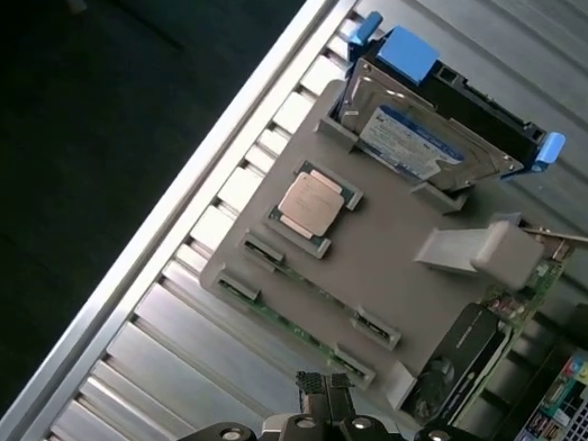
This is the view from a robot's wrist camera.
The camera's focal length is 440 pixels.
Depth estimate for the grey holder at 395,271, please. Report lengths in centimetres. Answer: 36.3 centimetres
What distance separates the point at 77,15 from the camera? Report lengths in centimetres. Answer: 126.9 centimetres
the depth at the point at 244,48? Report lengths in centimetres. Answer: 124.7 centimetres
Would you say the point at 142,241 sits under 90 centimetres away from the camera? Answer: yes
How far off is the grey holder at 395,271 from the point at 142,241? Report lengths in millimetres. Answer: 213 millimetres
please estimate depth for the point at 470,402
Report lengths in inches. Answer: 11.4 inches
